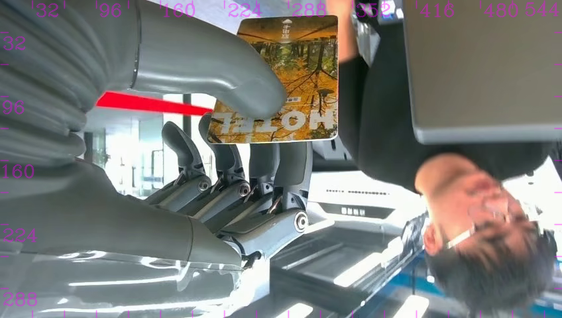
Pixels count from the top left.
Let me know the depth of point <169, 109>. 31.3 in
